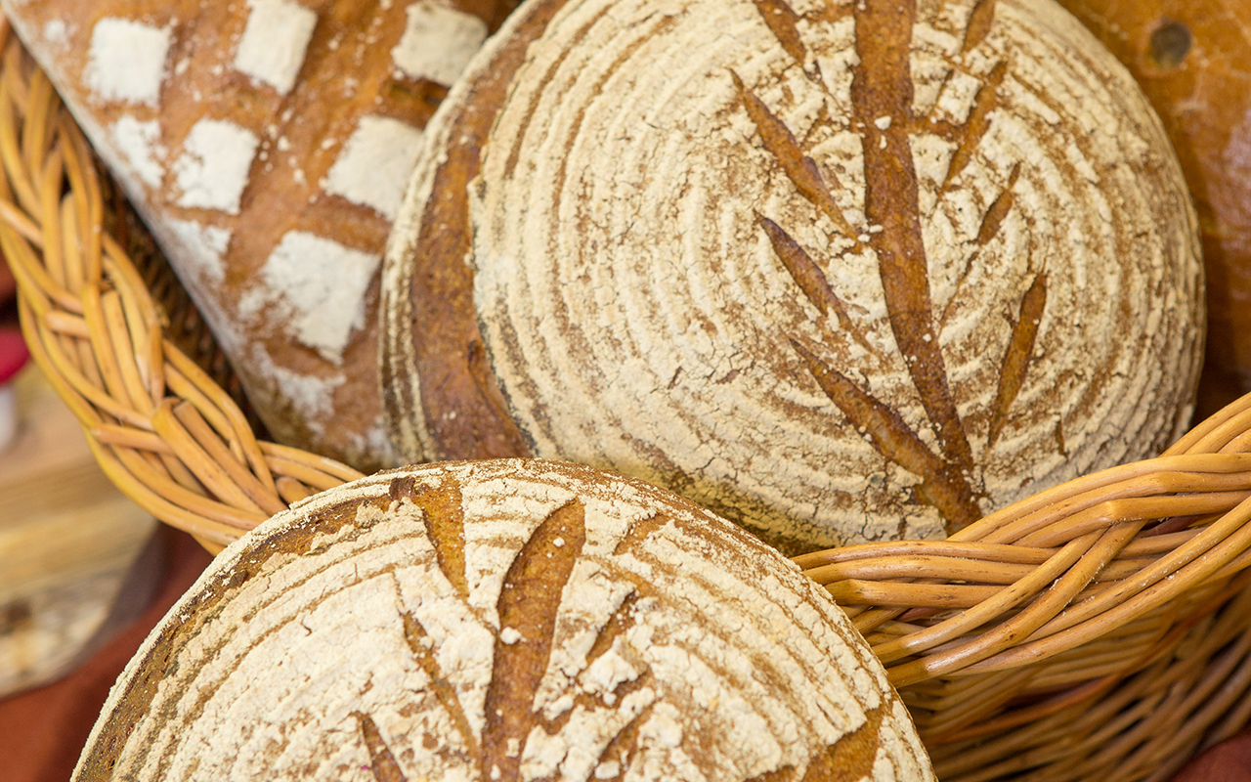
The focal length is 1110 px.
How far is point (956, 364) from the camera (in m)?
0.375
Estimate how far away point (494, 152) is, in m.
0.406
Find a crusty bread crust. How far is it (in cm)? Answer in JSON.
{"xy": [500, 642], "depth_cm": 29.1}
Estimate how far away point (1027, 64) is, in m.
0.404
